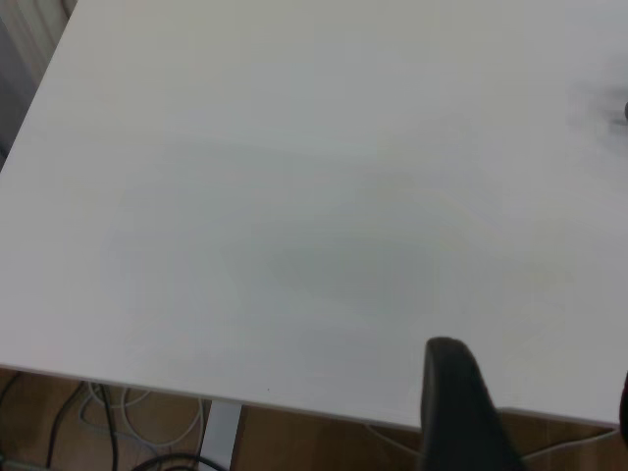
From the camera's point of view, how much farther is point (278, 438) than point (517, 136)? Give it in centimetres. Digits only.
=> 72.6
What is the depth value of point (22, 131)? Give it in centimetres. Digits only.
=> 56.1
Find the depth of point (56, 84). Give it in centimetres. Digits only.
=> 58.6
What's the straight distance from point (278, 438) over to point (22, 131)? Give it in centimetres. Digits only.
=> 91.8
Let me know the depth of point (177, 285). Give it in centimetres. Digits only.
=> 49.4
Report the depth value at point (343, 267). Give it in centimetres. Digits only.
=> 50.4
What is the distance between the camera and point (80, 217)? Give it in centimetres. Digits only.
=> 52.1
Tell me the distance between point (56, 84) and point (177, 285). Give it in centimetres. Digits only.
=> 25.0
